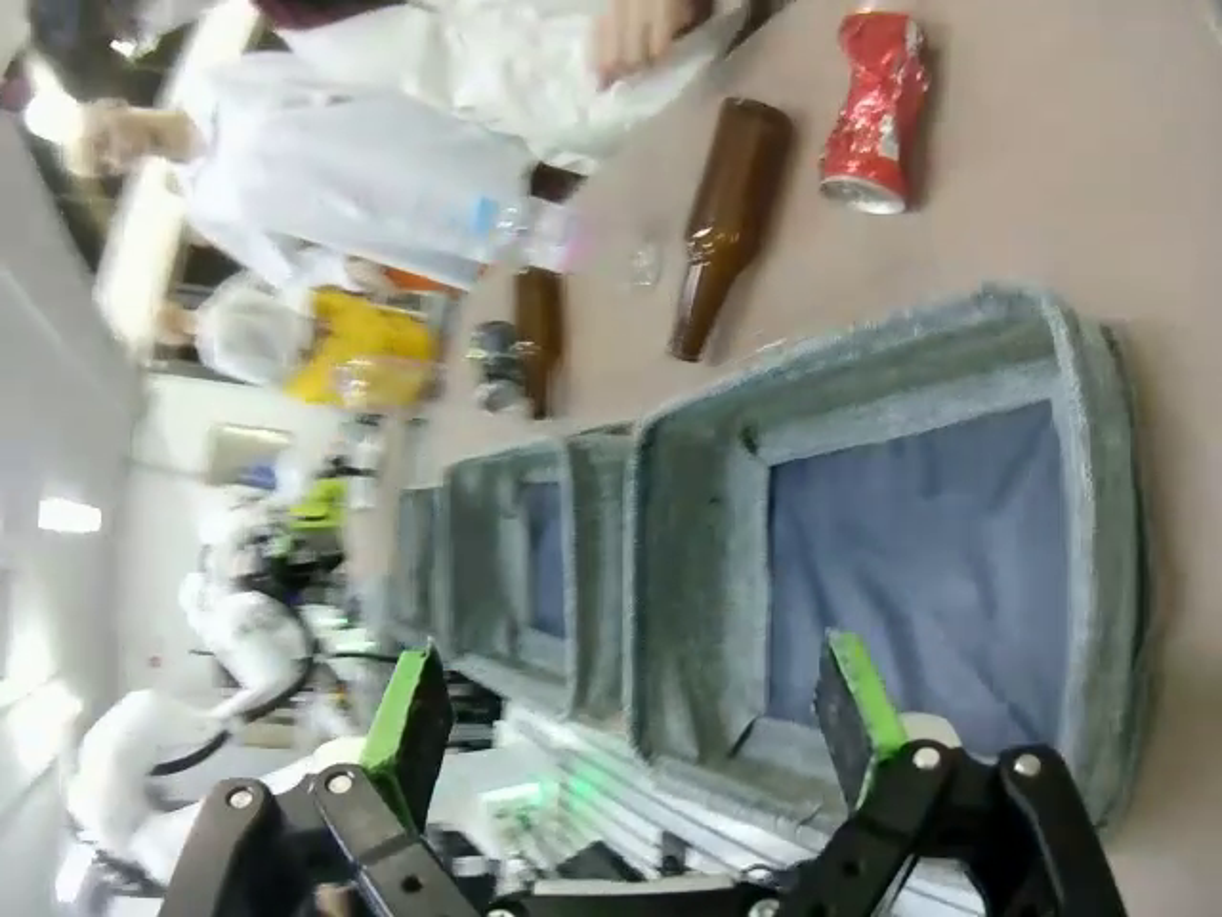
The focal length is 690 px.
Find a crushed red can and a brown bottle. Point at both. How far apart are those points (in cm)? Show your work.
Crushed red can: at (867, 148), depth ≈ 33.8 cm
Brown bottle: at (753, 138), depth ≈ 44.0 cm
Difference in the image plane ≈ 6.9 cm
Depth difference = 44.0 - 33.8 = 10.2 cm
Total distance = √(difference in the image plane² + depth difference²) = √(6.9² + 10.2²) = 12.3 cm
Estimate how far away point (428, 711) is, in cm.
12.7
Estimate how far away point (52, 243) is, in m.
2.786
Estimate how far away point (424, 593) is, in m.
1.052
